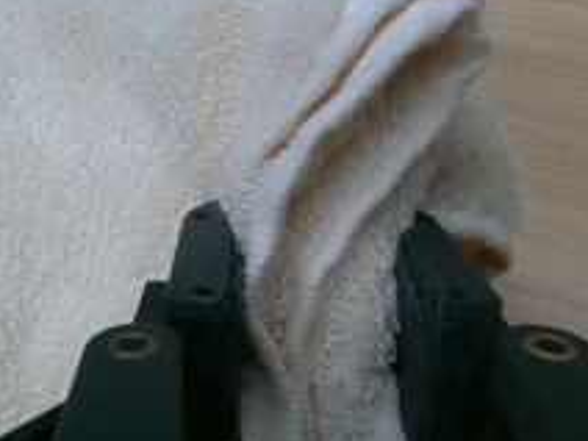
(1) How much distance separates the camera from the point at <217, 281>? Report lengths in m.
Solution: From the viewpoint of this photo, the point at <217, 281> is 0.077 m away.
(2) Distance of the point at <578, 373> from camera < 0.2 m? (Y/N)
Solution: Y
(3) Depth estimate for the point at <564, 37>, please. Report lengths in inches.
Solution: From where the picture was taken, the point at <564, 37> is about 7.0 in away.
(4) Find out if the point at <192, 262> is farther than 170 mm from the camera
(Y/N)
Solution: N
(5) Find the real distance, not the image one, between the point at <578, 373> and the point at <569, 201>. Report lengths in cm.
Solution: The real-world distance between the point at <578, 373> and the point at <569, 201> is approximately 9.7 cm.
